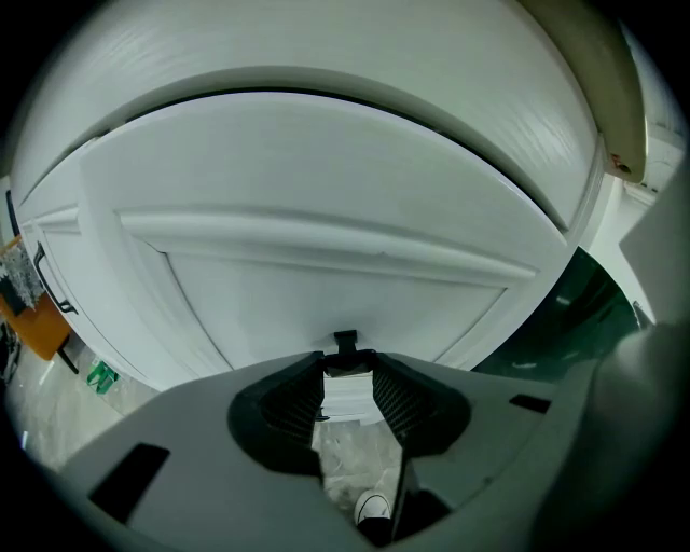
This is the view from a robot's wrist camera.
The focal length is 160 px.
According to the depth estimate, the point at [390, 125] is four centimetres from the camera.
